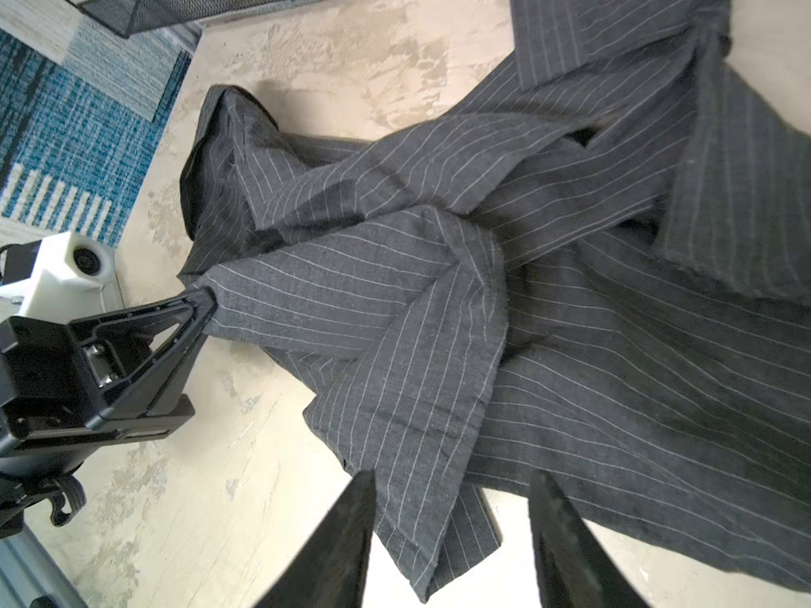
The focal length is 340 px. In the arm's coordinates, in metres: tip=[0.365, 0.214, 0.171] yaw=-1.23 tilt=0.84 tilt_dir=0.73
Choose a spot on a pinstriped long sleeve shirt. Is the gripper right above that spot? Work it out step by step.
Pinstriped long sleeve shirt: at (656, 369)
Going straight down, the gripper lands at: (536, 445)
Gap right in the picture ≈ 0.073 m
Gap up in the picture ≈ 0.041 m
Picture right, in the arm's axes = (cos(yaw), sin(yaw)) = (cos(-1.23), sin(-1.23)) = (0.334, -0.942)
Picture up, in the arm's axes = (-sin(yaw), cos(yaw)) = (0.942, 0.334)
Move = gap right × picture right + gap up × picture up = 0.073 × (0.334, -0.942) + 0.041 × (0.942, 0.334) = (0.063, -0.055) m
New position = tip + move = (0.365, 0.214) + (0.063, -0.055) = (0.428, 0.159) m
Distance to move = √(0.063² + (-0.055)²) = 0.084 m
Lined up (within 0.02 m)? 0.084 ≥ 0.02, so no
